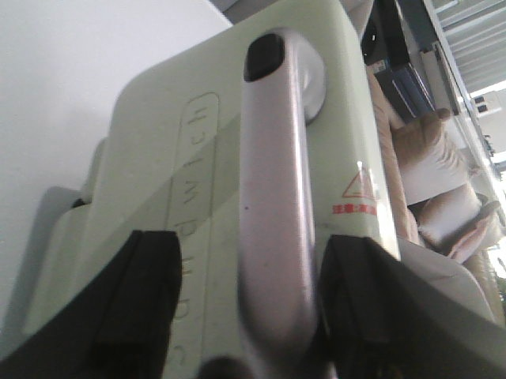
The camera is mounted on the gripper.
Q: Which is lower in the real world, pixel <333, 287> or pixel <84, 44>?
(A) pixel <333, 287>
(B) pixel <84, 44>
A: (B) pixel <84, 44>
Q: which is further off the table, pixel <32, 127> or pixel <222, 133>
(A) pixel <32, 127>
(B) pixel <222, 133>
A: (B) pixel <222, 133>
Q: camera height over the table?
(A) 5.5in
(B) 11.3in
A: (B) 11.3in
